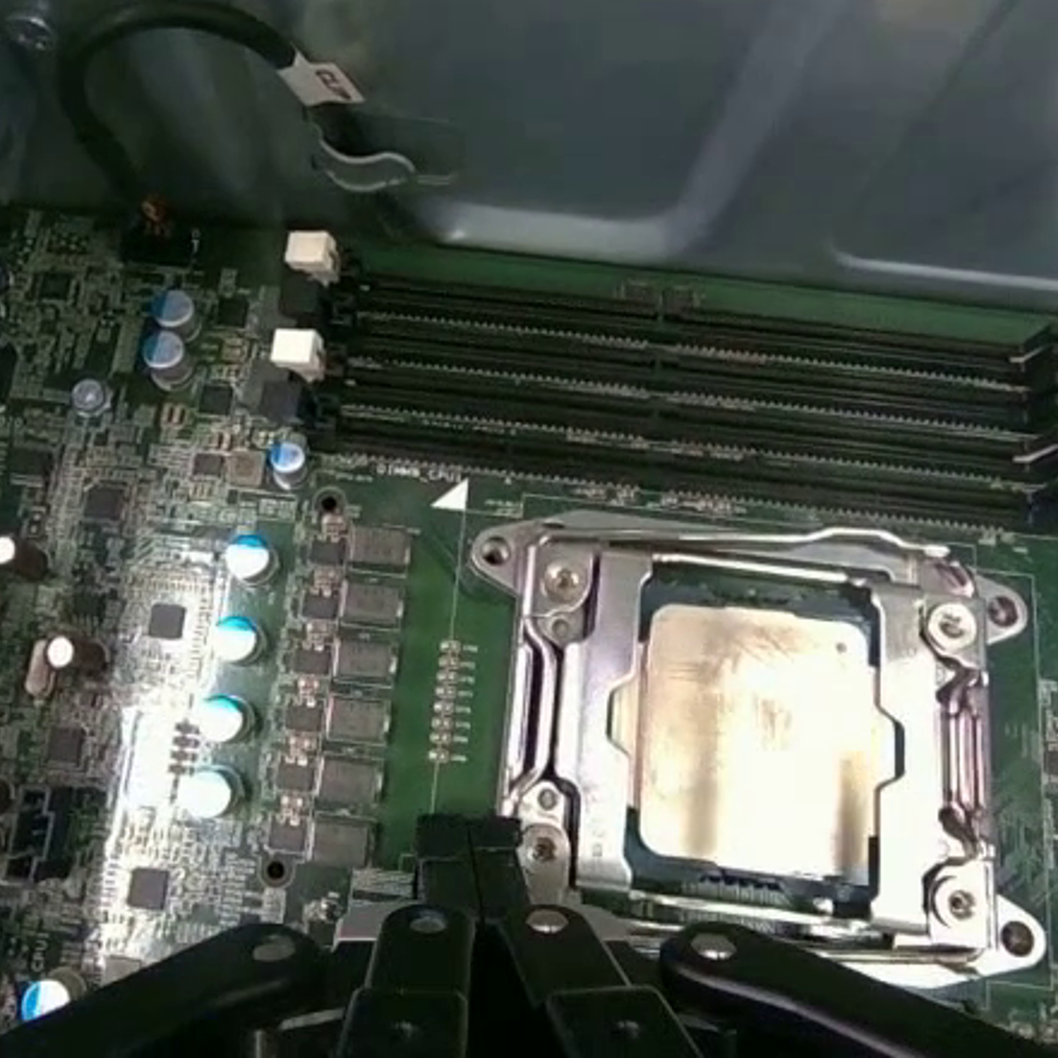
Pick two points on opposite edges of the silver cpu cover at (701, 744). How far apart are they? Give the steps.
Physical size ≈ 8.3 cm
Edge pixels: (507, 732), (990, 764)
Size in the image = √((990 − 507)² + (764 − 732)²) = 484 px
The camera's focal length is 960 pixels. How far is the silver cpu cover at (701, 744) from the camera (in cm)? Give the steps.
Depth = focal length × physical size ÷ size in the image = 960 × 8.3 ÷ 484 = 16.5 cm
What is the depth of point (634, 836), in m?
0.161
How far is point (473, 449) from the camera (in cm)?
18.2
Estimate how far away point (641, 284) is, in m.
0.191
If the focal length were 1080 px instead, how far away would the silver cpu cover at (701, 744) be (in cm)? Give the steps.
Depth = focal length × physical size ÷ size in the image = 1080 × 8.3 ÷ 484 = 18.5 cm
